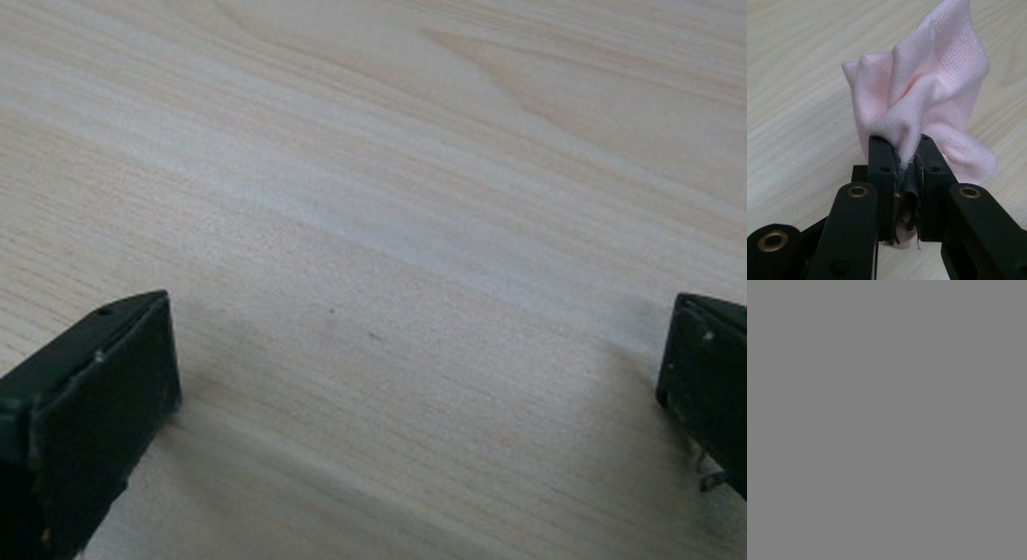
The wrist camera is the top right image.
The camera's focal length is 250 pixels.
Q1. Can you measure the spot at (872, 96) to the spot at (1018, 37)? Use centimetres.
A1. Approximately 19.4 cm

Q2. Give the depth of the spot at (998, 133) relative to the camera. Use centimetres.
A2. Approximately 19.4 cm

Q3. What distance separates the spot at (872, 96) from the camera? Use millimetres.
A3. Approximately 107 mm

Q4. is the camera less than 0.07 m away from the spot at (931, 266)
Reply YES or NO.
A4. NO

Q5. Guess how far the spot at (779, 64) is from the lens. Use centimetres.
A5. Approximately 18.7 cm

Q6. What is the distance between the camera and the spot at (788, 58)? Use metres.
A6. Approximately 0.190 m

